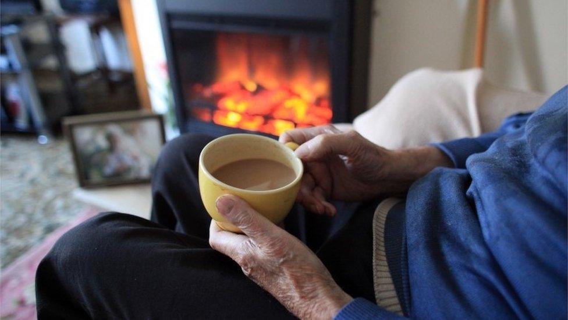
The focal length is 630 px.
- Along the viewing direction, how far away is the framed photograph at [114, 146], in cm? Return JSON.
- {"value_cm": 127.5}
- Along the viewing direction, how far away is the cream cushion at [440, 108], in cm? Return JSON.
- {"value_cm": 87.5}
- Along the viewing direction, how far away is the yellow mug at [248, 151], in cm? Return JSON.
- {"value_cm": 65.0}
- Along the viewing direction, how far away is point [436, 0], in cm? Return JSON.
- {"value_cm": 114.8}
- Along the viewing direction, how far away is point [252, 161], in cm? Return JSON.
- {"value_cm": 65.0}
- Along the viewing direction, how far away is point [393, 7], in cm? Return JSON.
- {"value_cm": 118.5}
